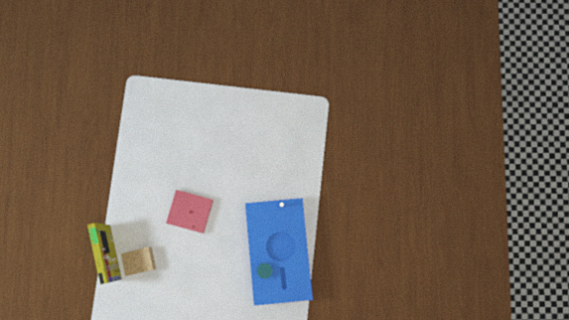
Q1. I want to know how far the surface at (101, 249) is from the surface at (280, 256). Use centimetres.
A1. 30

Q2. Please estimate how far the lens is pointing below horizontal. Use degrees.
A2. 79

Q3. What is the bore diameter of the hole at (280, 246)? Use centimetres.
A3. 5

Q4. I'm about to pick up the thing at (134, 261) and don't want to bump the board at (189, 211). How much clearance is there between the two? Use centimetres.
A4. 5

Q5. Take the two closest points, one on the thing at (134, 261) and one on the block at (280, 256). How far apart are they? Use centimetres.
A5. 17

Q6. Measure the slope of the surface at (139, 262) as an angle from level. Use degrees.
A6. 23

